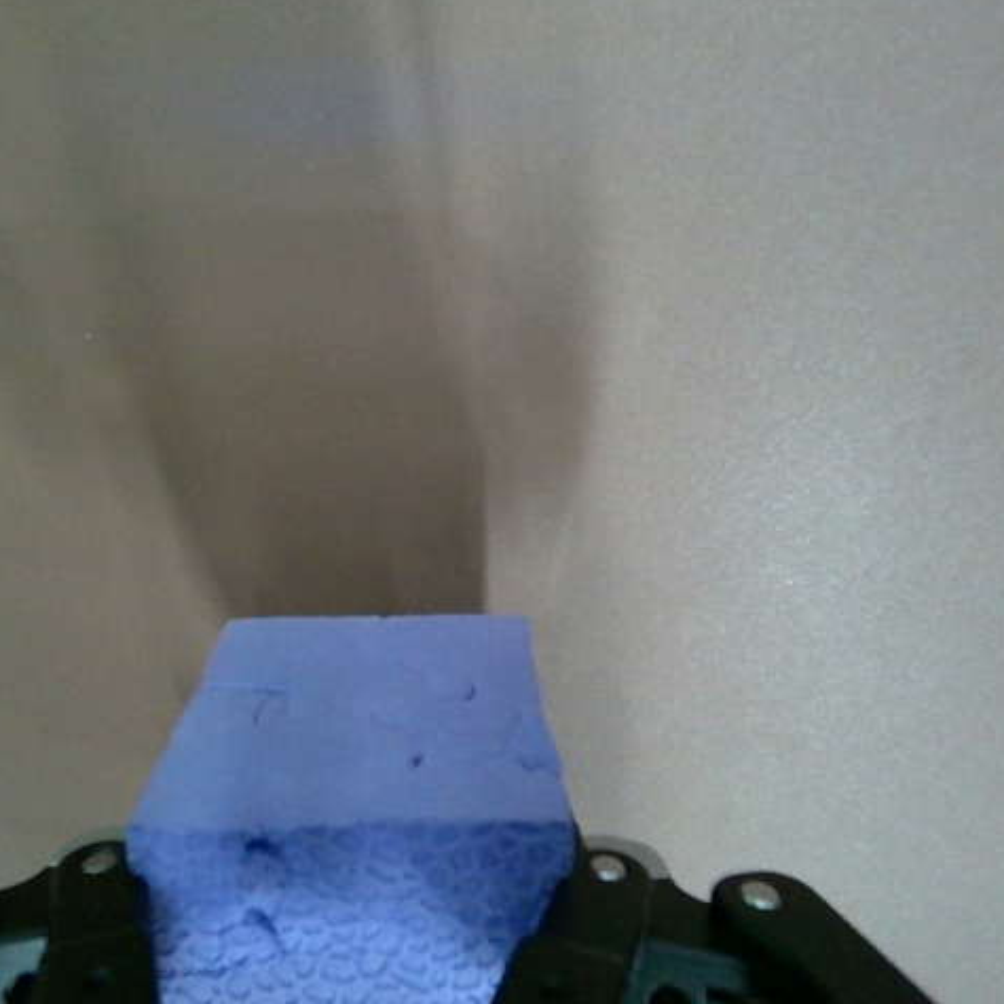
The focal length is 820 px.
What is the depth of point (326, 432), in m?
0.183
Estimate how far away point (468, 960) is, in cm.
10.9
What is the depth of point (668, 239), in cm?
15.6
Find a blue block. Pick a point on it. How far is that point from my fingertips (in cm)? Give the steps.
Where the fingertips would meet: pixel (375, 815), depth: about 16.4 cm
Blue block: pixel (351, 833), depth: about 10.5 cm
Forward = object depth - fingertip depth = 10.5 - 16.4 = -5.9 cm
Right of the fingertips: about 0.1 cm
Down from the fingertips: about -2.0 cm
Total distance = sqrt(forward^2 + right^2 + down^2) = sqrt((-5.9)^2 + 0.1^2 + (-2.0)^2) = 6.2 cm
